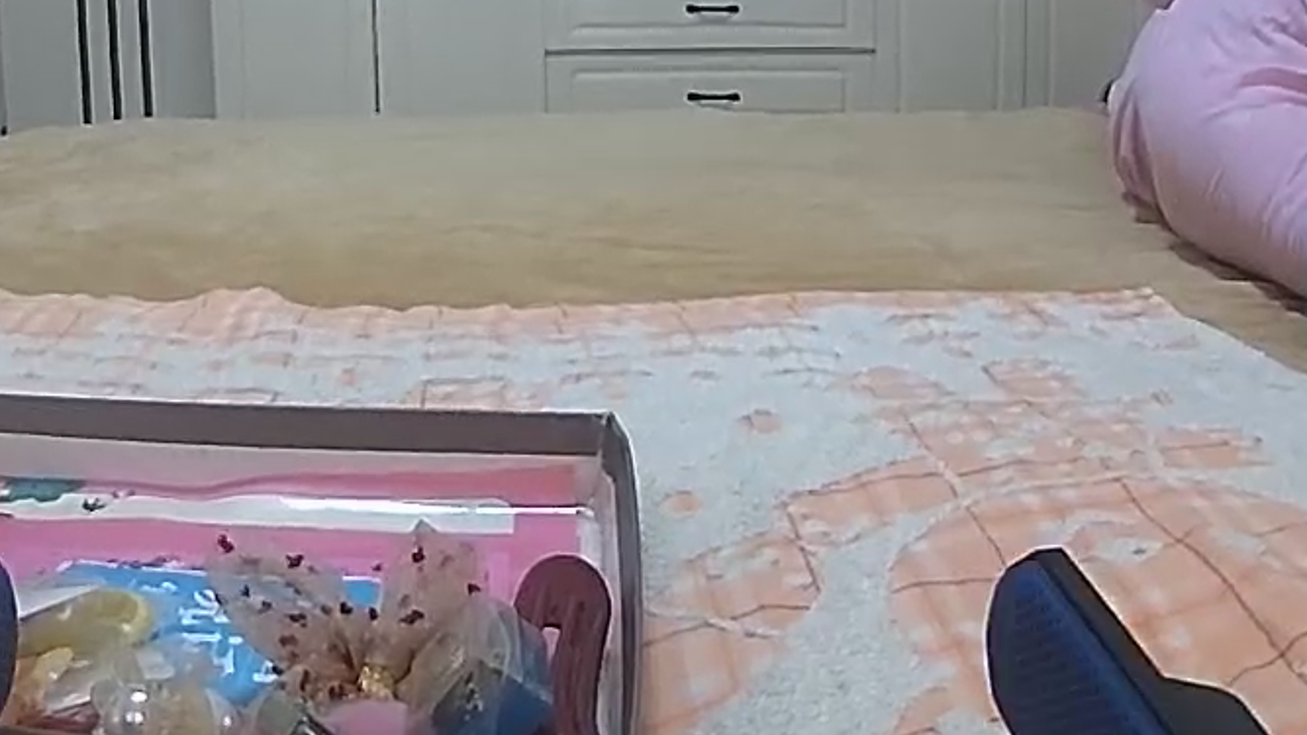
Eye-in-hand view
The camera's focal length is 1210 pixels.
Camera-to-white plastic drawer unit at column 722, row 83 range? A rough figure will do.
I'd estimate 110 inches.
